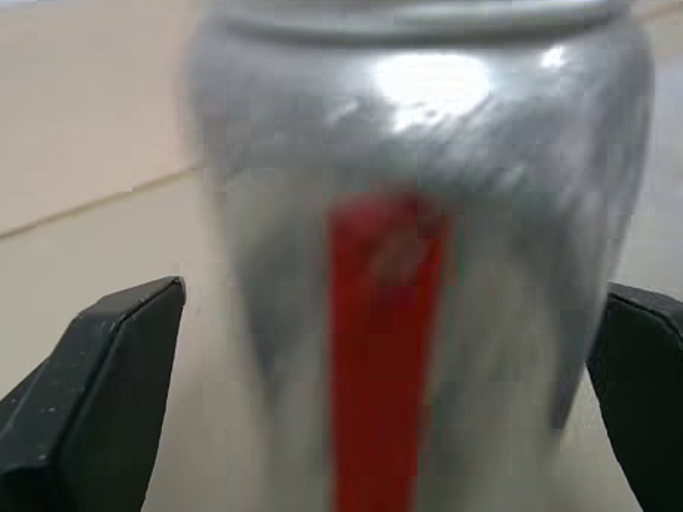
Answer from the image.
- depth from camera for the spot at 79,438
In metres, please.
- 0.059 metres
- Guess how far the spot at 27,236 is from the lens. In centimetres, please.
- 19.7 centimetres
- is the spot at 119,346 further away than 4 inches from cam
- No
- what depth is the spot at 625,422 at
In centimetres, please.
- 8.3 centimetres
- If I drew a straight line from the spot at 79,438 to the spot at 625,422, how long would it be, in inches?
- 2.8 inches
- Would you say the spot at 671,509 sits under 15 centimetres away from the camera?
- Yes
